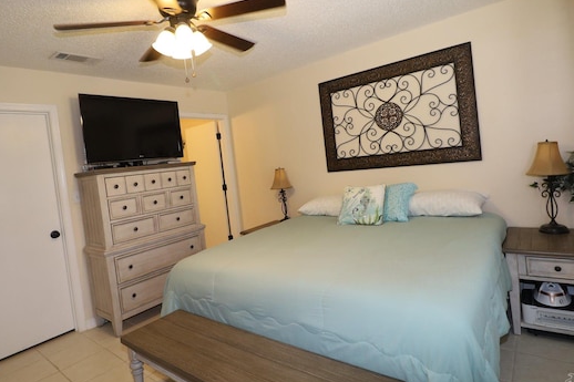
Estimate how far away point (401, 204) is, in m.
2.73
